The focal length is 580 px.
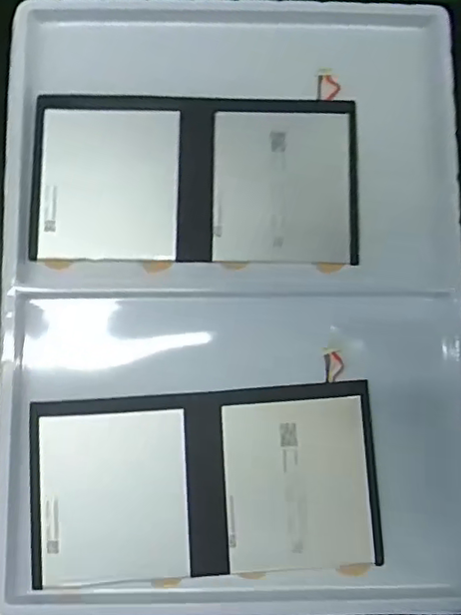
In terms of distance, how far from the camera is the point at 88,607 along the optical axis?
292 mm

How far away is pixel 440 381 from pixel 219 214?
14.6 centimetres

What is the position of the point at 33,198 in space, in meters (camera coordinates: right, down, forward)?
(-0.106, -0.059, 0.314)

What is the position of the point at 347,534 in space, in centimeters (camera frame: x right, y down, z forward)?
(6.0, 11.7, 30.1)

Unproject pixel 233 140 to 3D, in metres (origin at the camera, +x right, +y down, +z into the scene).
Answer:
(0.002, -0.091, 0.318)

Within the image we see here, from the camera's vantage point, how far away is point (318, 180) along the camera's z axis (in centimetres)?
31.5

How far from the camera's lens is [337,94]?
1.064 feet

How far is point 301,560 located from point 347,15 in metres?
0.291

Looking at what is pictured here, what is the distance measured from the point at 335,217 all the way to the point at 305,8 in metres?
0.118

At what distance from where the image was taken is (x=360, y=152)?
322 millimetres

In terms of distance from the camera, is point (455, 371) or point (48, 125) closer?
point (455, 371)

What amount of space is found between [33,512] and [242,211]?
0.190 metres

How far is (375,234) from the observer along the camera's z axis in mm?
314

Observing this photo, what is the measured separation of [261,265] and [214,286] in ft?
0.092

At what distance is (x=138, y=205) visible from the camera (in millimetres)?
357

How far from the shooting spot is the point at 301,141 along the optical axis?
1.045 feet

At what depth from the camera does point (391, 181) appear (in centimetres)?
31.5

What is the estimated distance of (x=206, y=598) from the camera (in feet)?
0.967

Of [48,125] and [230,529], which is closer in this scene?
[230,529]

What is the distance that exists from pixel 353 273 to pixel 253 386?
3.18 inches

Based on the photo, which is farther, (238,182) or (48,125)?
(48,125)
